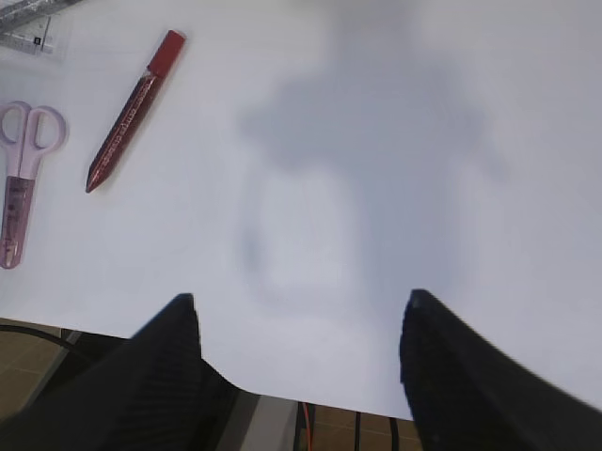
Query: how far in front of the tool tip is the pink scissors at x=23, y=179, along the approach
Answer in inches.
Result: 8.9 inches
Query: How much reach is still needed along the approach axis to get level with the red glue pen at x=132, y=113? Answer in inches.
Result: 9.1 inches
Query: Compute the lateral displacement of the red glue pen at x=132, y=113 from the center of the fingertips. Answer in inches.
Result: 4.5 inches to the left
Query: The pink scissors at x=23, y=179 sideways from the fingers: how far? Answer in inches.
Result: 7.8 inches to the left
